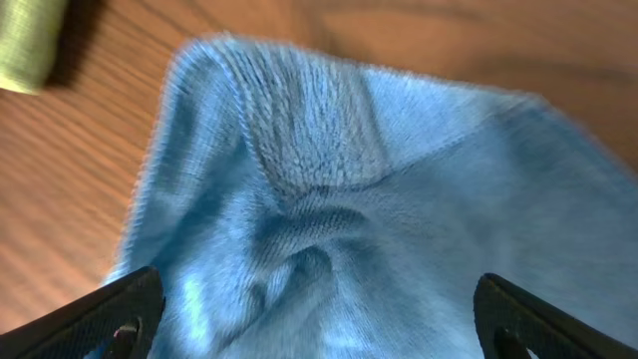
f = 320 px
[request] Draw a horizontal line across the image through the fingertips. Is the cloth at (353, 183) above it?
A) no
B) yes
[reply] B
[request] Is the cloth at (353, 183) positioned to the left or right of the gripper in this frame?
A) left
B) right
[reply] B
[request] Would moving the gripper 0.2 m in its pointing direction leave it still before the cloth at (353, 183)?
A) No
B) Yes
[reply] A
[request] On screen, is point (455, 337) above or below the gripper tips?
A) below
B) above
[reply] A
